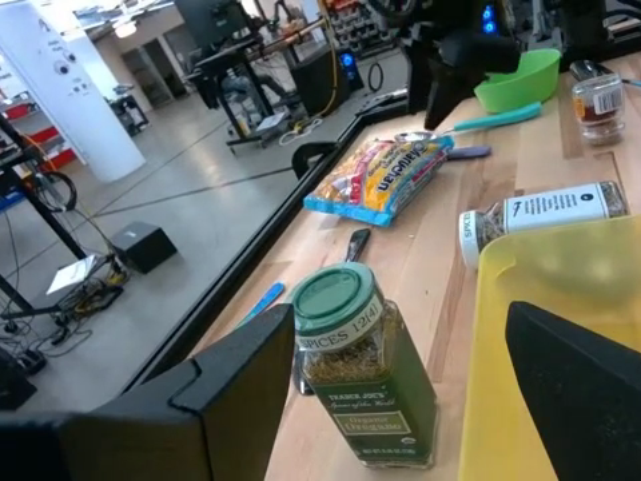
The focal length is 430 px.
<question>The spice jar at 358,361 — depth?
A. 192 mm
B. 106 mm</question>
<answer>A.</answer>
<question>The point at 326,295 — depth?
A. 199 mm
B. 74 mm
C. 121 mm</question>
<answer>A.</answer>
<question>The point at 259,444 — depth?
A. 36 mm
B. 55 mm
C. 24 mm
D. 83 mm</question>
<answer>D.</answer>
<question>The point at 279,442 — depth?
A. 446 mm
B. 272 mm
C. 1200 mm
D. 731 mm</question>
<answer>B.</answer>
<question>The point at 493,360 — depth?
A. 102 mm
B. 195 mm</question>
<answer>B.</answer>
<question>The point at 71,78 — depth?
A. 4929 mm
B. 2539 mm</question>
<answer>A.</answer>
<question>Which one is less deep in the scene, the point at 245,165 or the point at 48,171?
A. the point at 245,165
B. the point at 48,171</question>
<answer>B.</answer>
